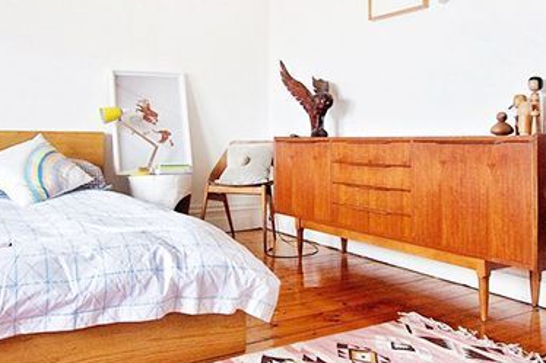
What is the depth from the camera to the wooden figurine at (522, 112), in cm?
249.0
